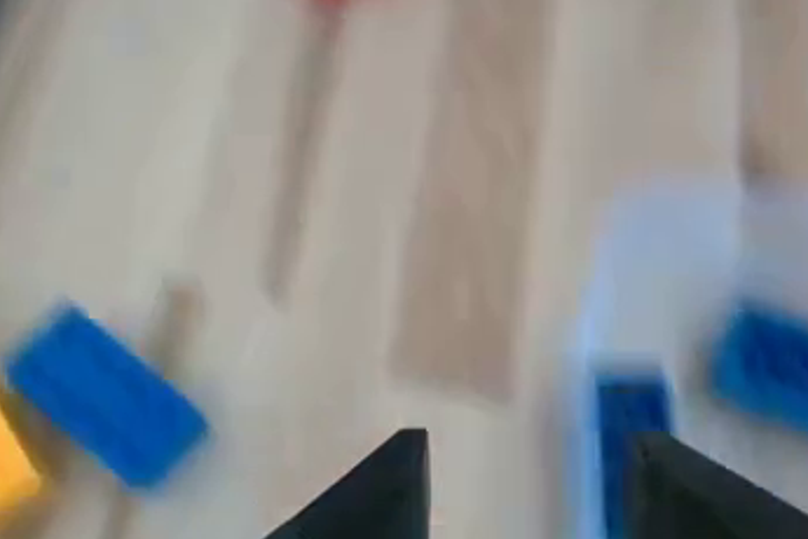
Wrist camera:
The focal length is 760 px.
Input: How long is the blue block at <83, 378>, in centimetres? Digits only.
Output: 6
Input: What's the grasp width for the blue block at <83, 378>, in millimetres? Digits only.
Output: 32
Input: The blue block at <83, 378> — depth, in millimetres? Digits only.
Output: 246
